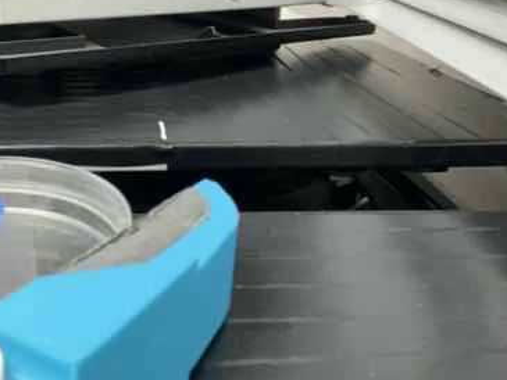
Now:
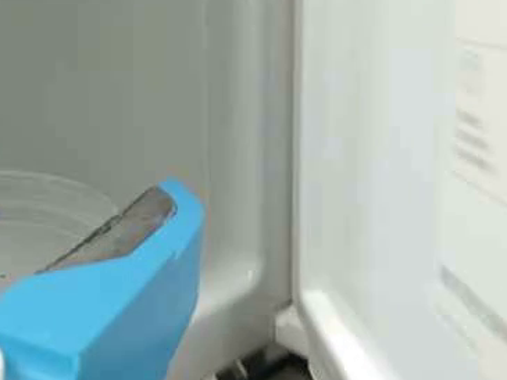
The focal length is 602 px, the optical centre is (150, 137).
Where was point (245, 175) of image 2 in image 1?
out of view
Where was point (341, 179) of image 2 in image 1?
out of view
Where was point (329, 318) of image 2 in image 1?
out of view
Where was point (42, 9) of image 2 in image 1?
out of view
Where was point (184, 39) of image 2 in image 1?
out of view
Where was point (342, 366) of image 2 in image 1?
out of view
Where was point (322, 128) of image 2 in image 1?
out of view
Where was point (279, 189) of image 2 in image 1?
out of view
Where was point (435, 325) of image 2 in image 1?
out of view
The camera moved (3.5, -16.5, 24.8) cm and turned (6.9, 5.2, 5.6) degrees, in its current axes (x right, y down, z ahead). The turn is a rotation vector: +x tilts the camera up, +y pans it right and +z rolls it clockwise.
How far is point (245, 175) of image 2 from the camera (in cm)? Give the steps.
In image 1: out of view, so can't triangulate
Depth by eye ≈ 27.7 cm
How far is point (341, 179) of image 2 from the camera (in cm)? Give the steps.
In image 1: out of view, so can't triangulate
Depth by eye ≈ 22.3 cm
